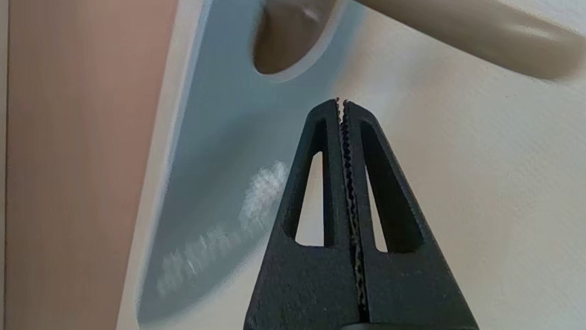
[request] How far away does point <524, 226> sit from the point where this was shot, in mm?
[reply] 173 millimetres
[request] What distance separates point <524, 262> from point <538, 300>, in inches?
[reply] 0.7 inches
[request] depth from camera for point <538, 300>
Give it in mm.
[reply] 179 millimetres
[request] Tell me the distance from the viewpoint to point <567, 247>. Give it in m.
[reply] 0.166 metres
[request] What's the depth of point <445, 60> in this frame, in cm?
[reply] 17.1 centimetres
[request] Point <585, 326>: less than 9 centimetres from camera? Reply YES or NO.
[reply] NO
